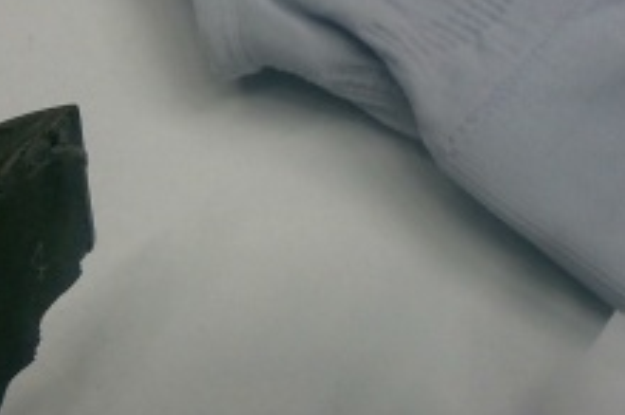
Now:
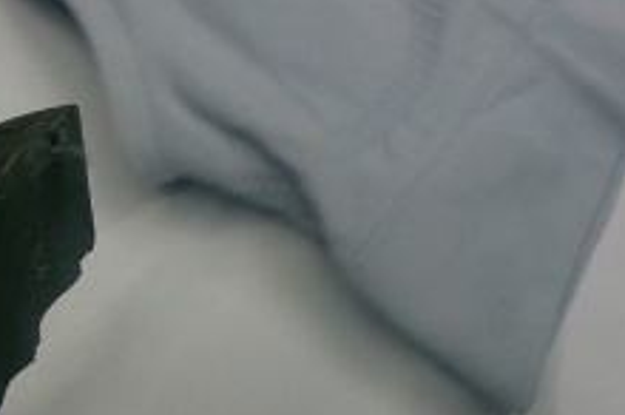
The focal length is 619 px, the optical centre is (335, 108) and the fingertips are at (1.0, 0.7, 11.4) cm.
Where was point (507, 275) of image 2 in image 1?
[610, 175]
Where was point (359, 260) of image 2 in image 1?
[454, 146]
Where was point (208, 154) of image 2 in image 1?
[294, 41]
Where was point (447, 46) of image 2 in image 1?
out of view
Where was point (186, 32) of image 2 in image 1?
out of view
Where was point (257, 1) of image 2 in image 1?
out of view
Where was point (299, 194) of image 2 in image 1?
[391, 79]
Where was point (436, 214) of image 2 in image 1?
[533, 109]
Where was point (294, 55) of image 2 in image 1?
out of view
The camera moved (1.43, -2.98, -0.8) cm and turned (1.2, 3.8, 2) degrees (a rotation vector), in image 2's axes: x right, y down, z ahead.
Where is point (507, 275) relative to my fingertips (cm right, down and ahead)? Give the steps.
Match in image 1: (610, 175)
Lens distortion: small
With the camera's turn undone = (610, 175) rotated by (-1.2, -3.8, -2) degrees = (565, 177)
Disparity in y = 177 - 275 = -98 px
Pixels from centre = 177 - 108 = 69 px
Depth = (focal length * move down - pixels from centre * move ahead) / disparity = (619 * (-2.98) - 69 * (-0.8)) / (-98) = (-1844.62 - (-55.2)) / (-98) = -1789.42 / (-98) = 18.3 cm
Right of the camera = (x - centre x) * depth / focal length = (507 - 335) * 18.3 / 619 = 5.1 cm
Down from the camera = (y - centre y) * depth / focal length = (275 - 108) * 18.3 / 619 = 4.9 cm
From the fingertips = (right, down, depth) - fingertips = (5.1, 4.9, 18.3) - (1.0, 0.7, 11.4) = (4.1, 4.2, 6.9) cm
Between the fingers? no
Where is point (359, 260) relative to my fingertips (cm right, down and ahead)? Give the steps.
Match in image 1: (454, 146)
Lens distortion: small
With the camera's turn undone = (454, 146) rotated by (-1.2, -3.8, -2) degrees = (414, 155)
Disparity in y = 155 - 260 = -105 px
Pixels from centre = 155 - 108 = 47 px
Depth = (focal length * move down - pixels from centre * move ahead) / disparity = (619 * (-2.98) - 47 * (-0.8)) / (-105) = (-1844.62 - (-37.6)) / (-105) = -1807.02 / (-105) = 17.2 cm
Right of the camera = (x - centre x) * depth / focal length = (359 - 335) * 17.2 / 619 = 0.7 cm
Down from the camera = (y - centre y) * depth / focal length = (260 - 108) * 17.2 / 619 = 4.2 cm
From the fingertips = (right, down, depth) - fingertips = (0.7, 4.2, 17.2) - (1.0, 0.7, 11.4) = (-0.3, 3.5, 5.8) cm
Between the fingers? no
